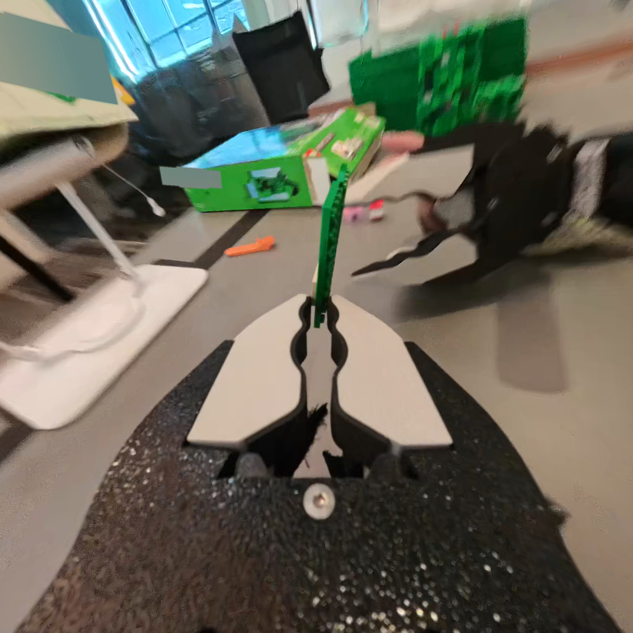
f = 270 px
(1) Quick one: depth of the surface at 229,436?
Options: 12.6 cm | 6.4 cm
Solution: 6.4 cm
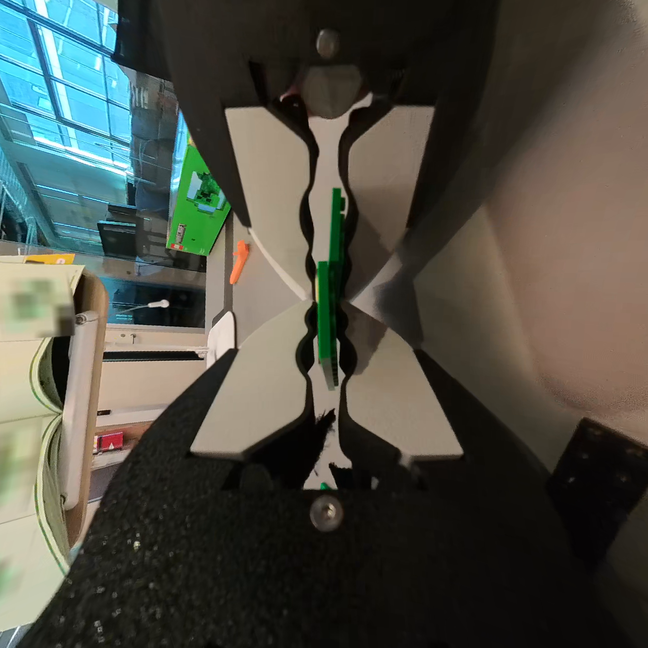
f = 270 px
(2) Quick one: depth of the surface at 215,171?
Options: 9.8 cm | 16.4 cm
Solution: 9.8 cm
